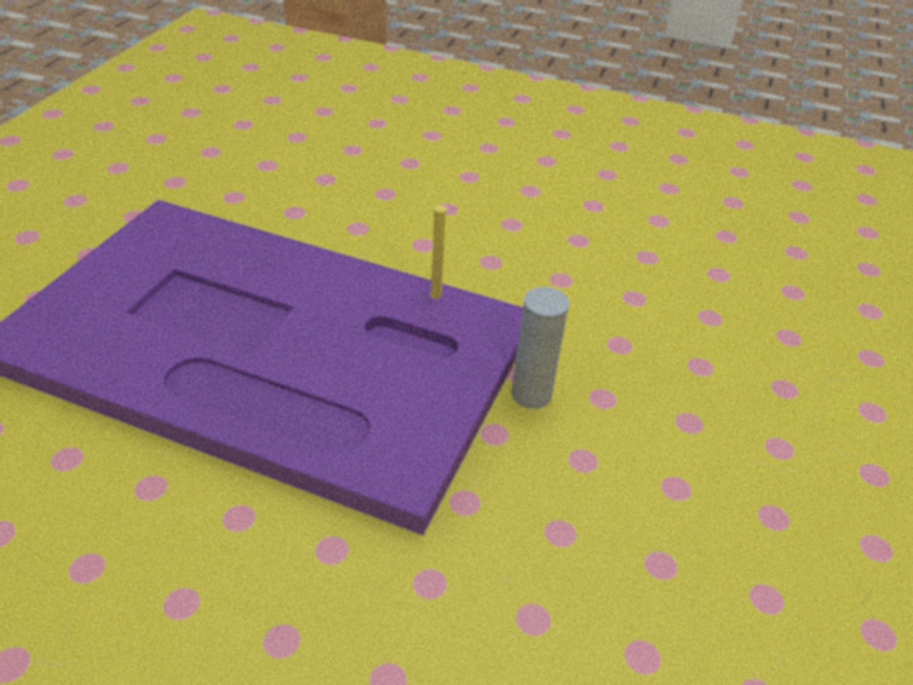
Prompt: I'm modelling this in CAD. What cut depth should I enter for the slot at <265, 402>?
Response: 0.3 centimeters

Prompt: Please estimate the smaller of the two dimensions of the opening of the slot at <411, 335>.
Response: 1.5 centimeters

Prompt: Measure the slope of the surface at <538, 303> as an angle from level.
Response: 1 degree

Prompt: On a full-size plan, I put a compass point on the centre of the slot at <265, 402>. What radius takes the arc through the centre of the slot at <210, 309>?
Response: 6.6 centimeters

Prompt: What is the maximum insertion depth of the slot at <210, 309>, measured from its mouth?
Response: 0.4 centimeters

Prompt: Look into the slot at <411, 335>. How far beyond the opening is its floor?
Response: 0.6 centimeters

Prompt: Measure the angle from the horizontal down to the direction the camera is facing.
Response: 42 degrees

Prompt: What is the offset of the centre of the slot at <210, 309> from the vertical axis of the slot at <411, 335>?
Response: 9.2 centimeters

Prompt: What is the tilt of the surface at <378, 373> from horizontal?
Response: 0 degrees

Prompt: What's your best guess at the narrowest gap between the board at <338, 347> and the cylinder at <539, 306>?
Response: 0.4 centimeters

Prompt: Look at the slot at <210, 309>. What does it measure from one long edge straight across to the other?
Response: 3.6 centimeters

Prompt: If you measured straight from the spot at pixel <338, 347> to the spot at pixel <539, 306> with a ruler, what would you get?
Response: 9.3 centimeters

